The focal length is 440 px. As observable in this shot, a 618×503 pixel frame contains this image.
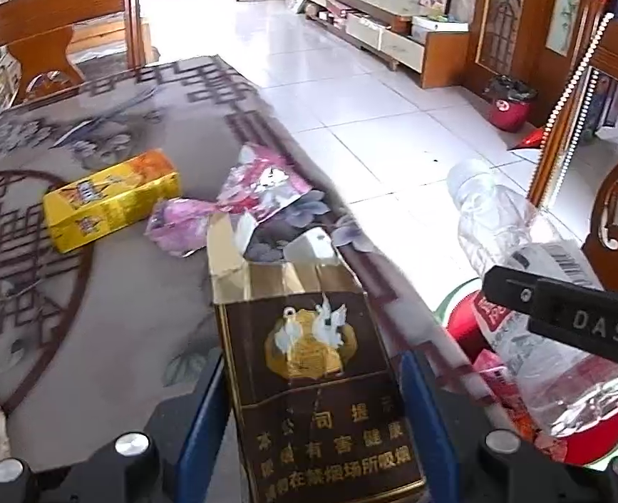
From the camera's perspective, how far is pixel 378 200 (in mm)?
1677

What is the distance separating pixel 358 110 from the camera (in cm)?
224.3

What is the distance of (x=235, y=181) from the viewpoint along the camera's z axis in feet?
1.246

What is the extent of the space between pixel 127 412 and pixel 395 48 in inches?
111.46

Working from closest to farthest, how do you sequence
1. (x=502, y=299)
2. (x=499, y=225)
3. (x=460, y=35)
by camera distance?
(x=502, y=299)
(x=499, y=225)
(x=460, y=35)

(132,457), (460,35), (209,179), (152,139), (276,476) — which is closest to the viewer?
(132,457)

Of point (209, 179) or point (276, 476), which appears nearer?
point (276, 476)

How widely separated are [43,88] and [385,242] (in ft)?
3.799

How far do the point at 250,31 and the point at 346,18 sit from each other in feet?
2.895

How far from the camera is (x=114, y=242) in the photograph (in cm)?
37.8

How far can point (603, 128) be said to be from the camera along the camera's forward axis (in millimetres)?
2197

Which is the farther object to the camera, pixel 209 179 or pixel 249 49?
pixel 249 49

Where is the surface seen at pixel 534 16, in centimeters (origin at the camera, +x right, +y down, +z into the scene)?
(120.2, -126.4, 188.3)

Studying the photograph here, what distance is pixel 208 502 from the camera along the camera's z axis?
0.219m

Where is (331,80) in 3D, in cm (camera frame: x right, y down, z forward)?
(13.2, -104.9, 255.0)

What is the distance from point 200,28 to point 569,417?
4.063 metres

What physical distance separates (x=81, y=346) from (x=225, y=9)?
182.60 inches

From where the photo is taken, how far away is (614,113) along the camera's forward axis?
2155mm

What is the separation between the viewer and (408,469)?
10.3 centimetres

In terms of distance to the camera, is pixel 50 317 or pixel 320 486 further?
pixel 50 317

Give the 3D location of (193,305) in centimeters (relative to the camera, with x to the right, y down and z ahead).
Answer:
(-8.9, 4.1, 32.7)

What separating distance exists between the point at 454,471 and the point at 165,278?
1.025ft

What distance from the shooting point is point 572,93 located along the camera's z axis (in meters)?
0.527
